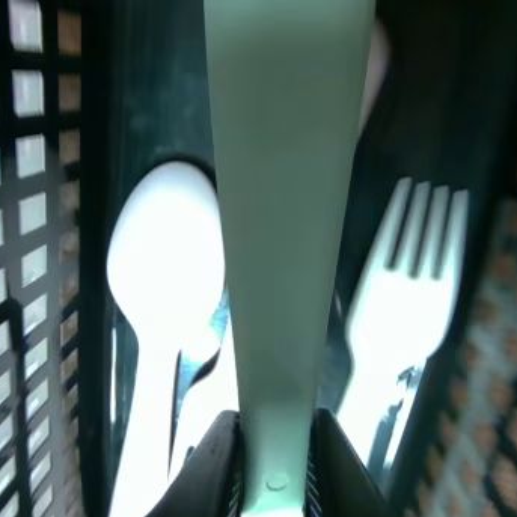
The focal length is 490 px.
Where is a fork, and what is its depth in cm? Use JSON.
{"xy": [403, 303], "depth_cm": 13.6}
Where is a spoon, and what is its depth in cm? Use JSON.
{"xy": [162, 287], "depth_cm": 13.4}
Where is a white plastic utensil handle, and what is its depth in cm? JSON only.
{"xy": [288, 226], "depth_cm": 7.1}
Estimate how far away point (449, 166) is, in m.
0.127
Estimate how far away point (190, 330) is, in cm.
14.1
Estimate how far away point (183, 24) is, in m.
0.121
